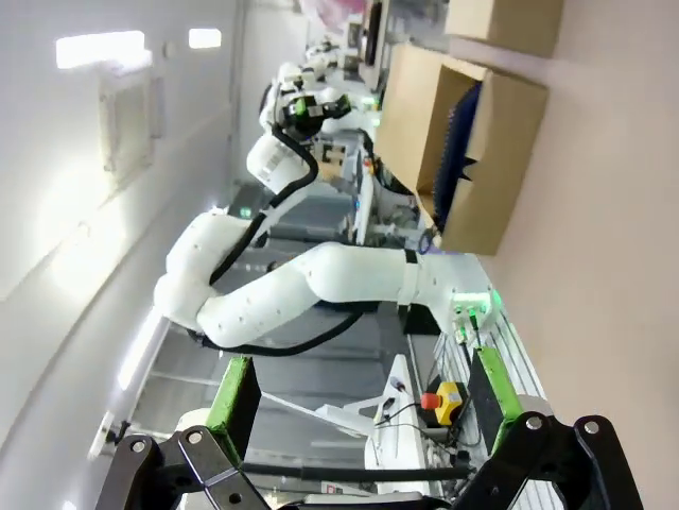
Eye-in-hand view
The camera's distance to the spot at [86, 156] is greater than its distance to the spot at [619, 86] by 1.79 m.
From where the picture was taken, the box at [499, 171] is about 0.43 m away.
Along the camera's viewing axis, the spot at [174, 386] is 2.95 m out.
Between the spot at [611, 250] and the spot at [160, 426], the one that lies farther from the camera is the spot at [160, 426].
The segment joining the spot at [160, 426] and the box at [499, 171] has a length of 3.04 m.
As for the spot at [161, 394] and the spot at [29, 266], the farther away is the spot at [161, 394].
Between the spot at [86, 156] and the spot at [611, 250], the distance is 2.65 m.
